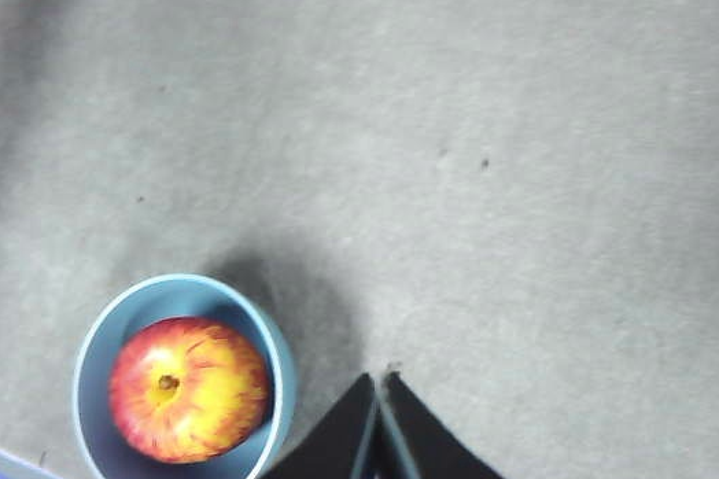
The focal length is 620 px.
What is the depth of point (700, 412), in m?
0.291
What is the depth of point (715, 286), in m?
0.295
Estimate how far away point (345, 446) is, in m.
0.095
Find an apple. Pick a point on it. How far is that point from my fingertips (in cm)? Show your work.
Where the fingertips would meet: pixel (380, 387), depth ≈ 13.4 cm
Apple: pixel (188, 386), depth ≈ 30.2 cm
Ahead = object depth - fingertip depth = 30.2 - 13.4 = 16.8 cm
Right of the fingertips ≈ -9.4 cm
Down from the fingertips ≈ 3.2 cm
Straight-line distance = √(ahead² + right² + down²) = √(16.8² + (-9.4)² + 3.2²) = 19.5 cm
